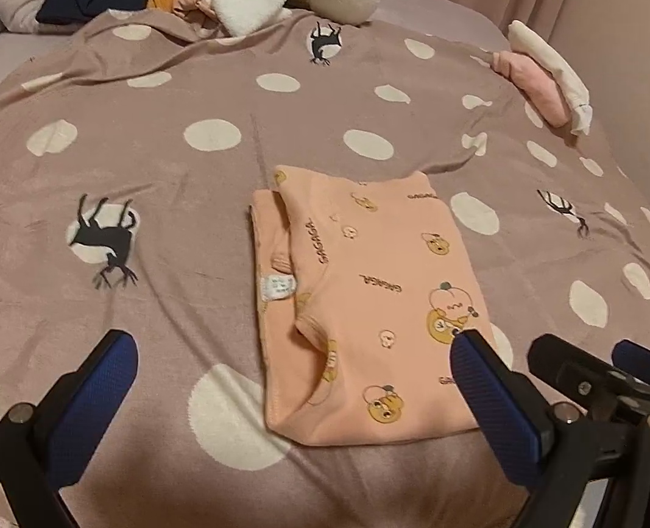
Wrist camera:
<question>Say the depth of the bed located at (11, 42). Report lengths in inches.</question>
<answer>Roughly 18.1 in from the viewpoint.</answer>
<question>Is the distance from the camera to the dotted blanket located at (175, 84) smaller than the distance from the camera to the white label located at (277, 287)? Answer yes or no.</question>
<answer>no</answer>
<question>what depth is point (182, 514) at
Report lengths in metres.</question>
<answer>Estimated at 0.163 m.</answer>
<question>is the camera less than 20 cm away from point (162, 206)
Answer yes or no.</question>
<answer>no</answer>
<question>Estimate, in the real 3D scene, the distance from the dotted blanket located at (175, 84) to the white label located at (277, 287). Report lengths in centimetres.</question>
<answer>37.6 cm or so.</answer>
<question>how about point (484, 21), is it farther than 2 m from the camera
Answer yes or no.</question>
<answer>no</answer>
